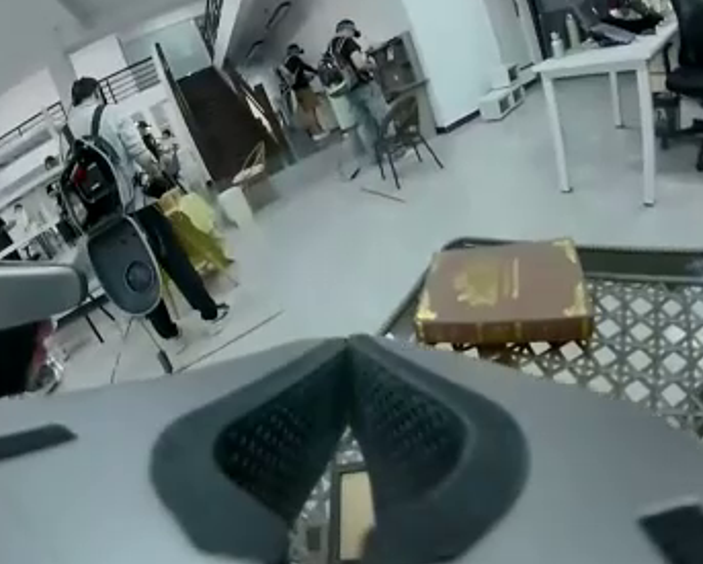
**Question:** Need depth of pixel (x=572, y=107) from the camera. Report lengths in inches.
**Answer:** It's about 95.9 inches away.

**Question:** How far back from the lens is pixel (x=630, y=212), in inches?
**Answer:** Around 48.4 inches.

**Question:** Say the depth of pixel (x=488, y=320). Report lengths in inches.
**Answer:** Estimated at 14.7 inches.

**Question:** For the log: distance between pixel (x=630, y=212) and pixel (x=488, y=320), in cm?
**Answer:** I get 153.2 centimeters.

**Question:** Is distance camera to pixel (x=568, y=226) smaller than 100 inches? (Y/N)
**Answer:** Y

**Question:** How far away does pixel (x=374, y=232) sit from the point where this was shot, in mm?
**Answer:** Depth: 2127 millimeters.

